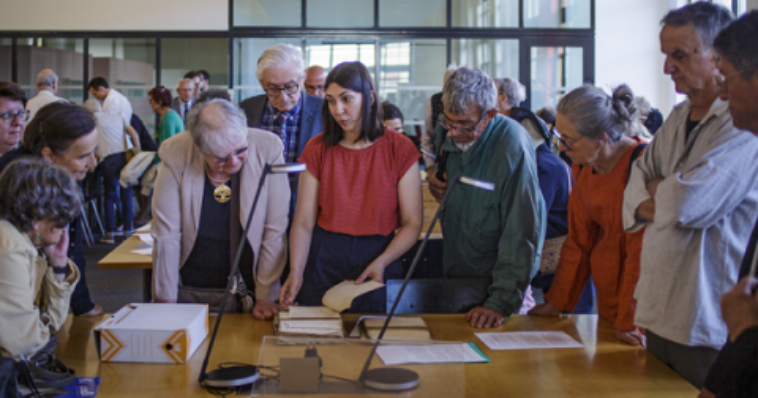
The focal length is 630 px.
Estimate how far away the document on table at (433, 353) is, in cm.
157.6
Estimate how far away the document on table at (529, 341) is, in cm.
192.4
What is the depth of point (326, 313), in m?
1.969
